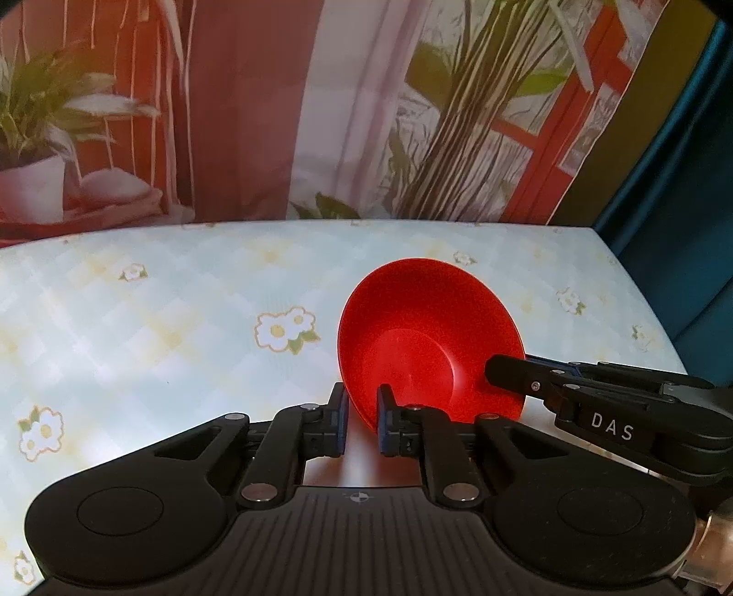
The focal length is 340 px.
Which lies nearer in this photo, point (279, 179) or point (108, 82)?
point (108, 82)

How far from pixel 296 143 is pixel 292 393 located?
24.4cm

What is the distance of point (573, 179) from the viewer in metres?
0.400

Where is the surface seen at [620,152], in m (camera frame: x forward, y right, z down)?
(0.430, 0.467, -0.280)

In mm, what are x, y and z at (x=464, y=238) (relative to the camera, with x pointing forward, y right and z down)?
(358, 115, -78)

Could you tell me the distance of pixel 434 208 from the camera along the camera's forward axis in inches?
16.48

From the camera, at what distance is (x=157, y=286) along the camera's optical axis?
0.233 meters

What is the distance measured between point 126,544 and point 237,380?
0.175m

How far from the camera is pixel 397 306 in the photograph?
209 mm

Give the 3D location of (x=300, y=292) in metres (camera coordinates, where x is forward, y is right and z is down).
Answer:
(0.262, -0.045, -0.013)

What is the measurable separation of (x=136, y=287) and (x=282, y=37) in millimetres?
239

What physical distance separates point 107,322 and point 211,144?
0.648ft

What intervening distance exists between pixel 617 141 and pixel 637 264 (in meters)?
0.216

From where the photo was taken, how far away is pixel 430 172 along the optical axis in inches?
14.65

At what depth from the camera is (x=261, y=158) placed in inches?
12.56

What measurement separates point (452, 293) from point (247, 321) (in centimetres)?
14.2

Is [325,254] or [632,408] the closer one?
[632,408]

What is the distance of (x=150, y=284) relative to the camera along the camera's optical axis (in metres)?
0.232

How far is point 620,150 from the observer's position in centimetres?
42.1

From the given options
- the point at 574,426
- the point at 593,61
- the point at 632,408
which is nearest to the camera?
the point at 632,408

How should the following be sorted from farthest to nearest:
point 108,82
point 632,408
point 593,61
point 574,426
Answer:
point 593,61 → point 108,82 → point 574,426 → point 632,408

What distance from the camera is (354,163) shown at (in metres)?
0.347

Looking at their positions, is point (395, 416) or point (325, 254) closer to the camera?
point (395, 416)
